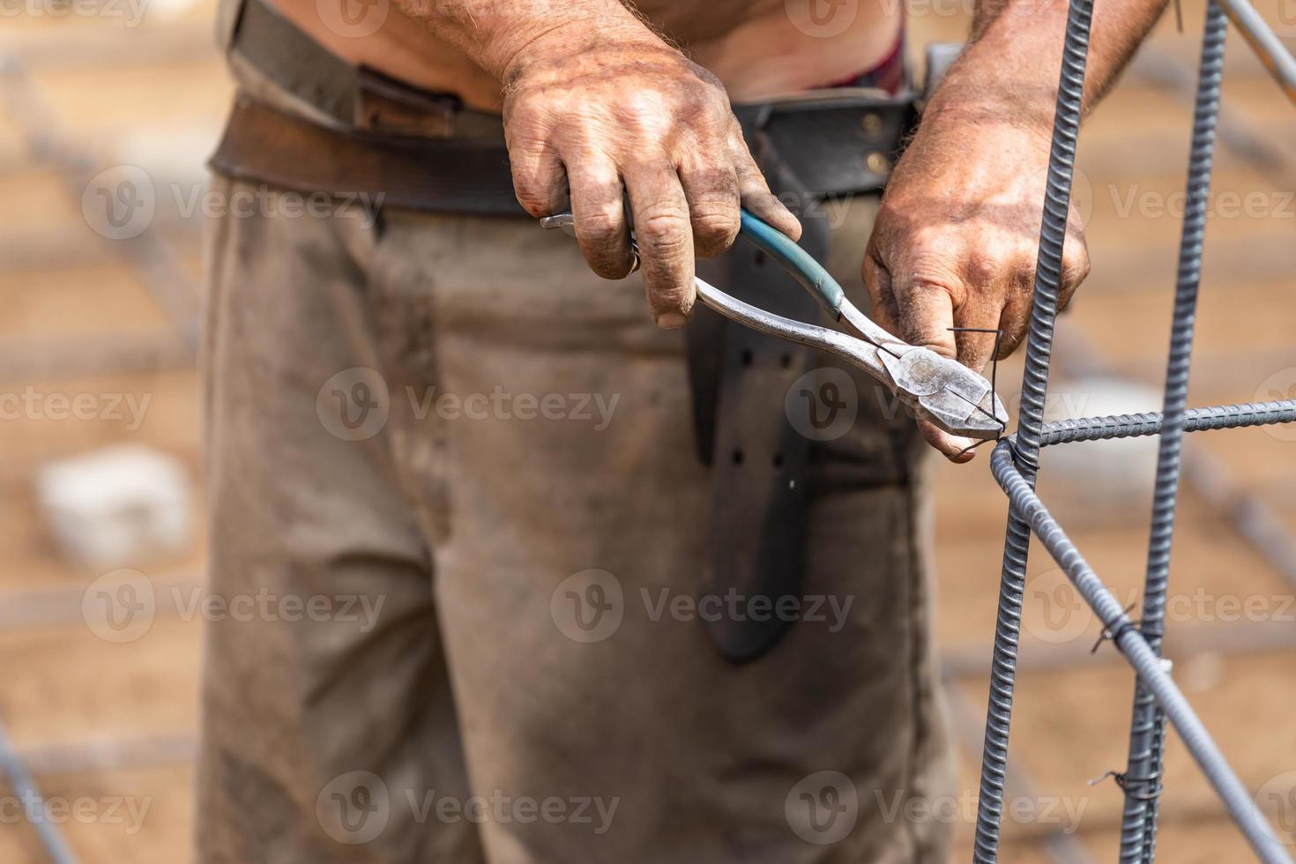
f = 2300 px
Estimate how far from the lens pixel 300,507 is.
Maybe 53.1 in.
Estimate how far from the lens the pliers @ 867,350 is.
Maybe 39.1 in.
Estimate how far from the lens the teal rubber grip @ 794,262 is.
Maybe 39.1 in.
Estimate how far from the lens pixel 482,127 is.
Maybe 49.6 in.
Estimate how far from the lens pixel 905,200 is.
Maybe 41.4 in.
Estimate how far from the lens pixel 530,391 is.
Maybe 50.3 in.
